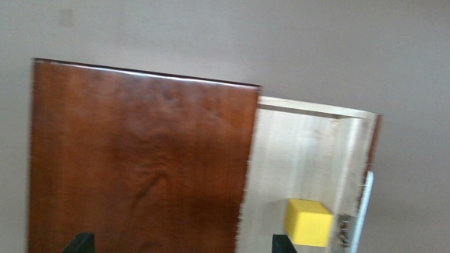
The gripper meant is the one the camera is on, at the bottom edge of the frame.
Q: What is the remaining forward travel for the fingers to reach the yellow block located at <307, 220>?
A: about 245 mm
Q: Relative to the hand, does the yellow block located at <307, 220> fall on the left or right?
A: right
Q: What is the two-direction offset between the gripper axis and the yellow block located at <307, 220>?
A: right 154 mm / down 89 mm
